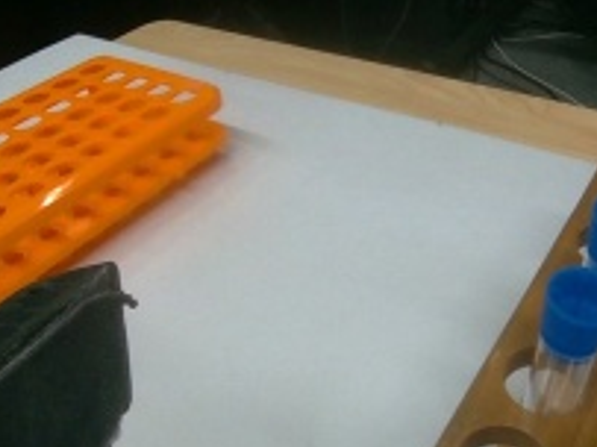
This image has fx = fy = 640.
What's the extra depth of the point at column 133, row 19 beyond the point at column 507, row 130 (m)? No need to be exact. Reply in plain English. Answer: Around 1.10 m, I think.
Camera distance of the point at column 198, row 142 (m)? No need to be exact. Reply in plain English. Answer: Somewhere near 0.42 m.
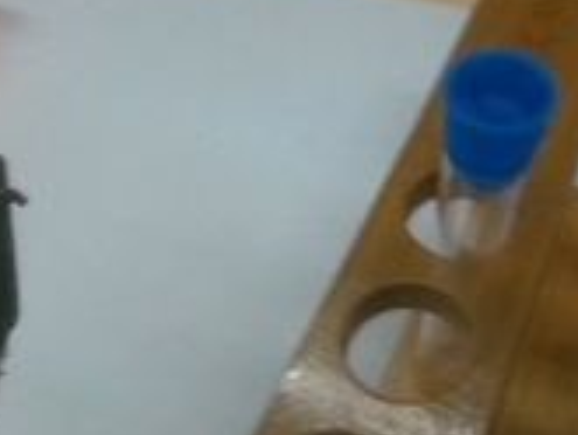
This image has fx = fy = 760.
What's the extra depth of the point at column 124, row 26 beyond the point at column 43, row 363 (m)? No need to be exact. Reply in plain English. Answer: Around 0.11 m, I think.
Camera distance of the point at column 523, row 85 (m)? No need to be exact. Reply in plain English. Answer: Somewhere near 0.11 m.
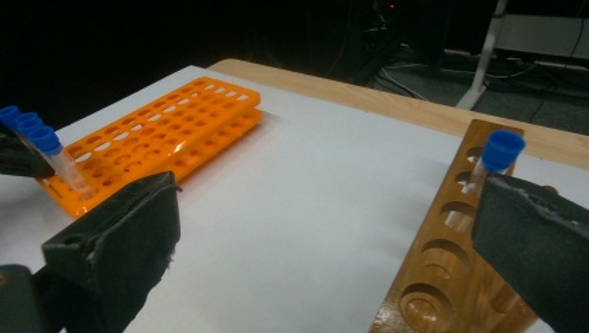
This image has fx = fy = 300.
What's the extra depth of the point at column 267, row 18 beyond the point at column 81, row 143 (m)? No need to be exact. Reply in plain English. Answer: Around 1.18 m, I think.
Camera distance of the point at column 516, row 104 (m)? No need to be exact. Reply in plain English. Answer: Somewhere near 1.46 m.
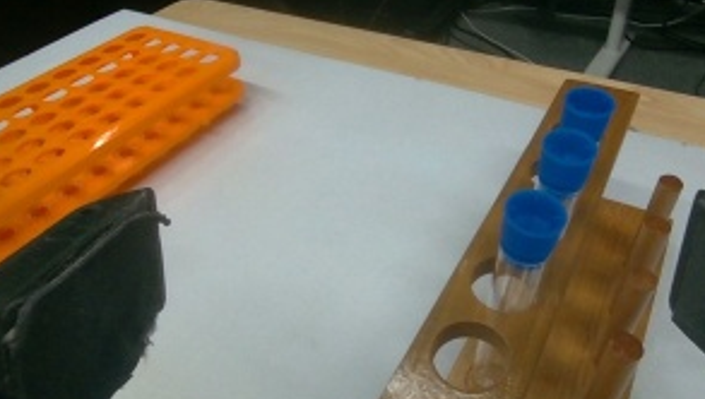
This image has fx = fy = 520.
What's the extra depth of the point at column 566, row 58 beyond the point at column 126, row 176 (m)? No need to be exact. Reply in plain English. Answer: Around 1.30 m, I think.
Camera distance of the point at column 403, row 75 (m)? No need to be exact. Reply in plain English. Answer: Somewhere near 0.44 m.
